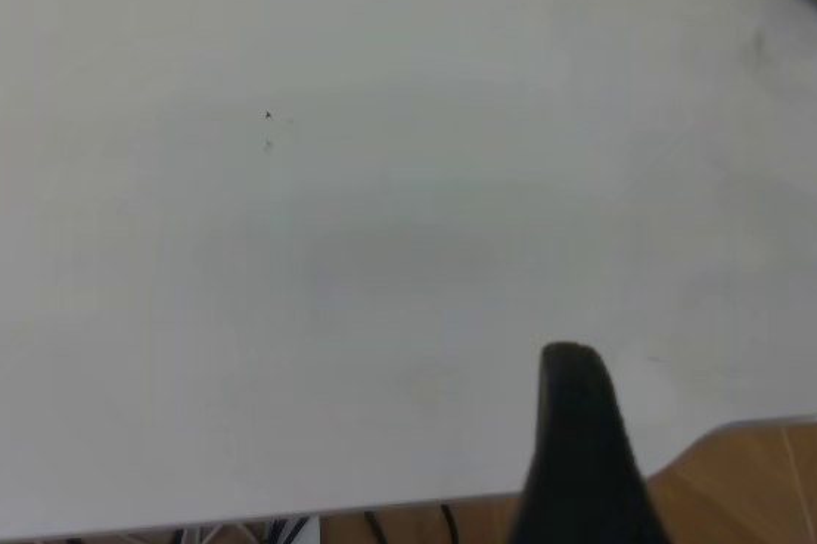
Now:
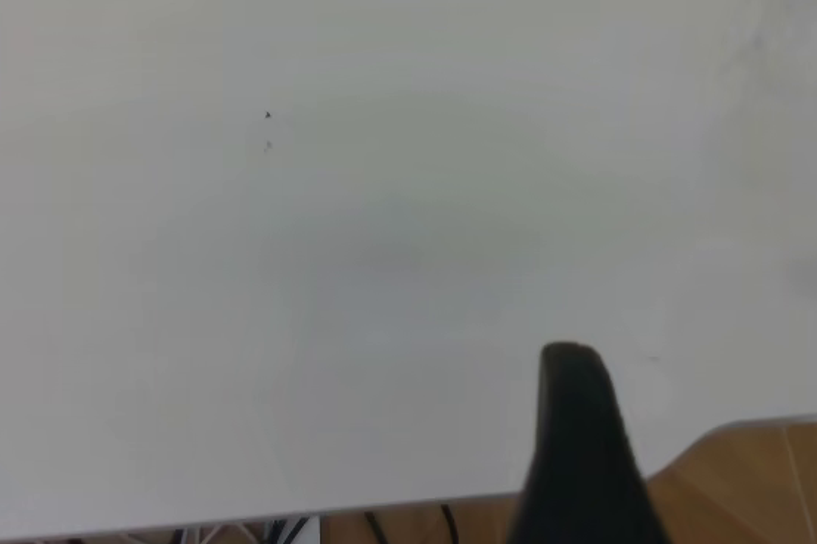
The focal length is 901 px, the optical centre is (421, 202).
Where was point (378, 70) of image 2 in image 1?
[377, 69]
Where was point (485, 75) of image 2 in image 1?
[485, 75]
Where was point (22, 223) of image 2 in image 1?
[21, 223]
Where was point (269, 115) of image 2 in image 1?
[268, 116]
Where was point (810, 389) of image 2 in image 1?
[809, 390]
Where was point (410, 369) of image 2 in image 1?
[409, 369]
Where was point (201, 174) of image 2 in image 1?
[200, 174]
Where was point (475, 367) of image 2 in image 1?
[474, 368]
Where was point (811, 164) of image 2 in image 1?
[811, 164]
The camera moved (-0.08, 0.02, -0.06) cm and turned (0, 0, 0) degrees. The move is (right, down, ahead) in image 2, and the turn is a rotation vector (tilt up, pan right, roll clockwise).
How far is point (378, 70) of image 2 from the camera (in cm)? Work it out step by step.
Match in image 1: (377, 69)
Lens distortion: small
Without the rotation = (377, 69) rotated by (0, 0, 0) degrees = (377, 69)
Parallax in x = 377 - 378 = -1 px, too small to triangulate
Depth by eye: about 56.5 cm
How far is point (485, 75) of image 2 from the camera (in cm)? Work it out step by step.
Match in image 1: (485, 75)
Lens distortion: small
Without the rotation = (485, 75) rotated by (0, 0, 0) degrees = (485, 75)
Parallax in x = 485 - 485 = 0 px, too small to triangulate
Depth by eye: about 56.0 cm
